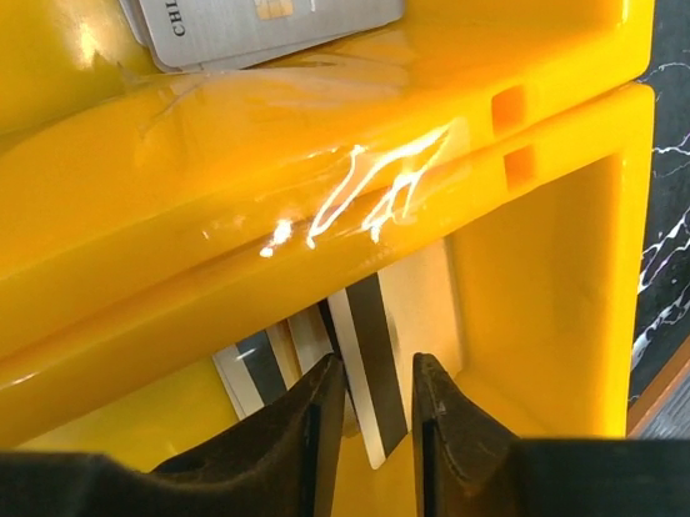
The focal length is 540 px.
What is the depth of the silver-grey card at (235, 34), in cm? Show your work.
Real size ≈ 4.8 cm
Opposite edges: (135, 34), (353, 34)
Size in pixels = 353 − 135 = 218 px
Distance from the camera = focal length × real size ÷ size in pixels = 540 × 4.8 ÷ 218 = 11.9 cm
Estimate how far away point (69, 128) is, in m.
0.10
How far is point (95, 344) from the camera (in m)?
0.06
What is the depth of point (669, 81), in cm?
22.1
